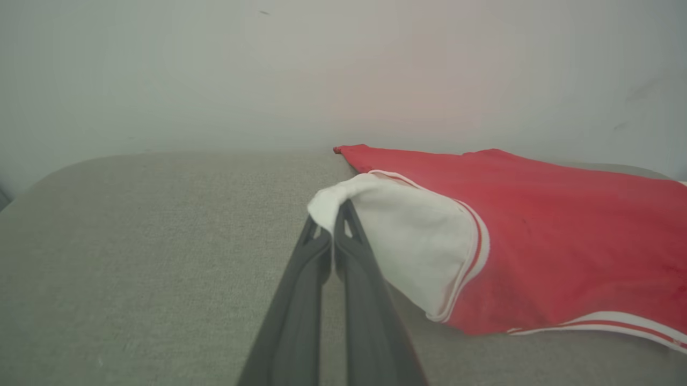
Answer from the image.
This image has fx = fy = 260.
Looking through the camera, the spot at pixel (x=222, y=75) is about 45.5 cm away.
Seen from the camera, the spot at pixel (x=340, y=16) lies at a depth of 41.8 cm.
Between the spot at pixel (x=475, y=351) and the spot at pixel (x=119, y=124), the one closer to the camera is the spot at pixel (x=475, y=351).
The estimated depth of the spot at pixel (x=213, y=321) from the camera is 19.3 cm.
The difference in camera distance, the spot at pixel (x=511, y=114) minus the spot at pixel (x=621, y=335), is 35.3 cm.
